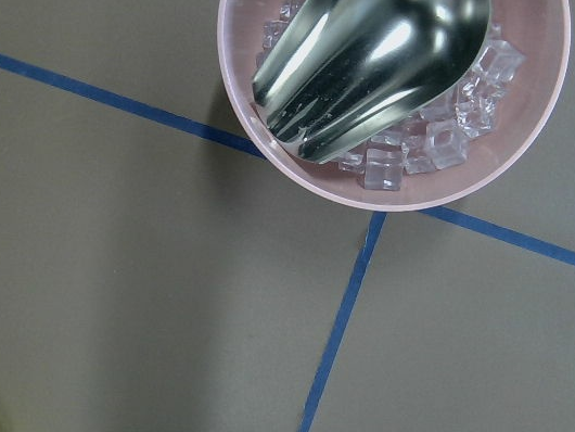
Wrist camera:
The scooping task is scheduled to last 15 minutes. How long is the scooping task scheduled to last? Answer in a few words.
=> 15 minutes
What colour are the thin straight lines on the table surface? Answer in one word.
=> Blue
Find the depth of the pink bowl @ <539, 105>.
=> roughly 0.303 meters
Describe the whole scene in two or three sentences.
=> A pink bowl holding clear, ice-like cubes and a shiny metal scoop sits near the top of the view. It rests on a plain greyish surface marked with thin blue lines, and most of the rest of the surface is empty.
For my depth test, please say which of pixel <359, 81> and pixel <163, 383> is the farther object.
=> pixel <163, 383>
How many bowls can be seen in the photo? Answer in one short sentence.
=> There is one bowl.
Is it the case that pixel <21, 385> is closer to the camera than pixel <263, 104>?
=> no
